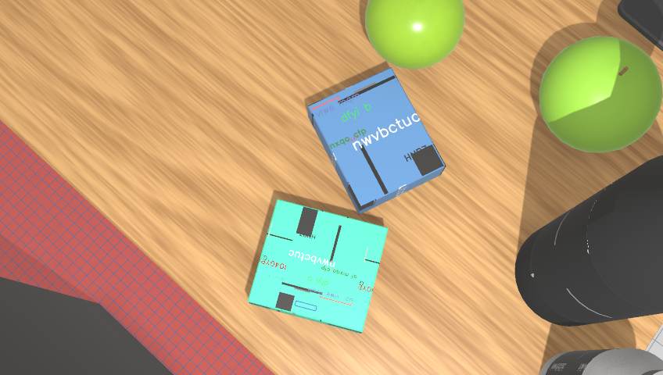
[request] Need depth of the box at x=318, y=266 from the camera. Use cm.
[reply] 50.2
[request] What's the range from the camera to point x=416, y=235, in cm?
[reply] 53.6
[request] Depth estimate for point x=310, y=233, please. Use cm.
[reply] 50.7
[request] How long would a straight line from point x=391, y=207 to the box at x=318, y=266 be, in cm?
[reply] 7.8
[request] From the viewpoint of this shot, is point x=154, y=196 under 22 centimeters away? Answer yes or no.
[reply] no
[request] how far is it point x=310, y=233 to point x=455, y=10
Use cm.
[reply] 19.0
